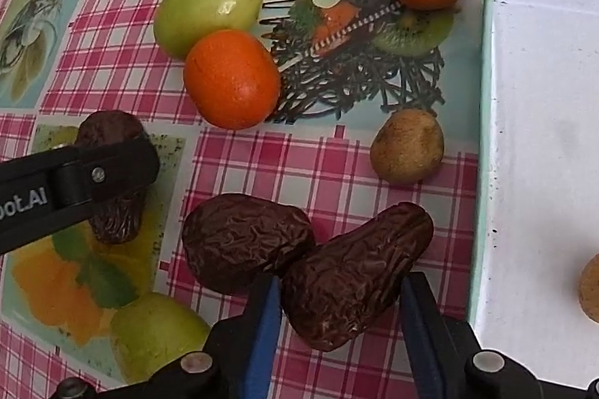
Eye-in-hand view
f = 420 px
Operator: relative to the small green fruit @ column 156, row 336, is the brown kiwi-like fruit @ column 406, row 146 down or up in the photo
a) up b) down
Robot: a
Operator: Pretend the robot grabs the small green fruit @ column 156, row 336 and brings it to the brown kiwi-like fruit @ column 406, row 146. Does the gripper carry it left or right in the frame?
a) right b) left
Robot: a
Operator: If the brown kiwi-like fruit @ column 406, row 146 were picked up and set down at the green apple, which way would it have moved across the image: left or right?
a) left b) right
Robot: a
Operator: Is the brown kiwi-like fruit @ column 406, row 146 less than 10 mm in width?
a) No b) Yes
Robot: a
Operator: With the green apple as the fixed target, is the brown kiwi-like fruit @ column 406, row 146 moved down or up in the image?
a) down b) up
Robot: b
